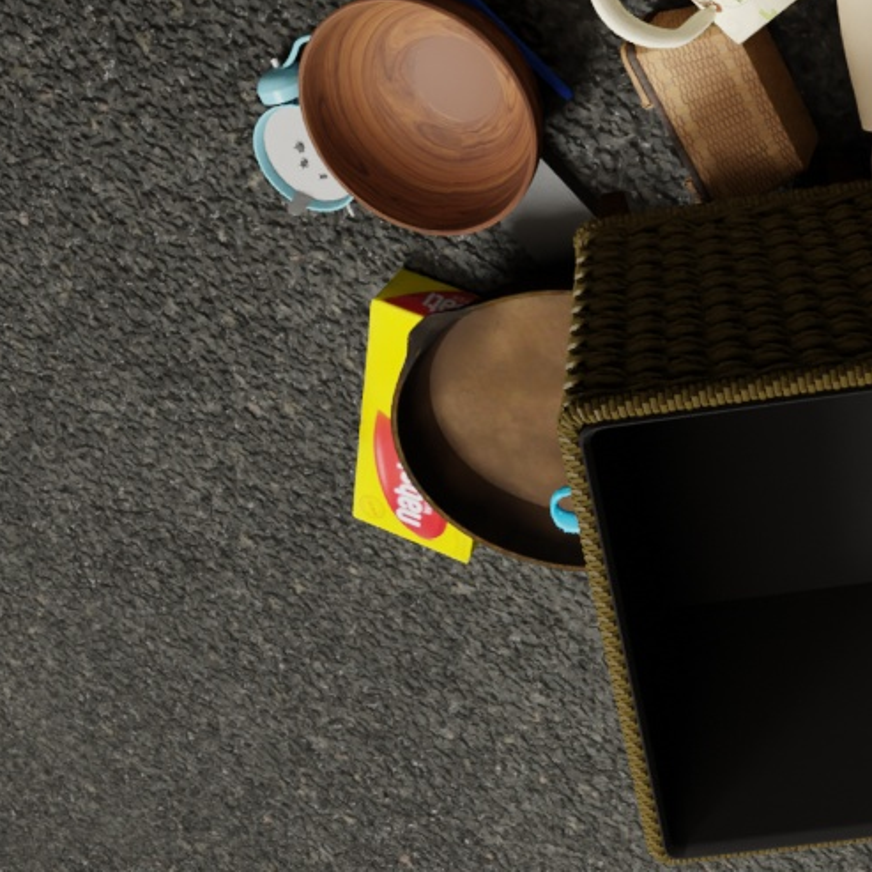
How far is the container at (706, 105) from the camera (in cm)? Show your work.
Edge pixels: (695, 40), (772, 191)
Physical size ≈ 9.0 cm
Apparent size = √((772 − 695)² + (191 − 40)²) = 169 px
Focal length ≈ 1620 px
Depth = focal length × physical size ÷ apparent size = 1620 × 9.0 ÷ 169 = 86.3 cm
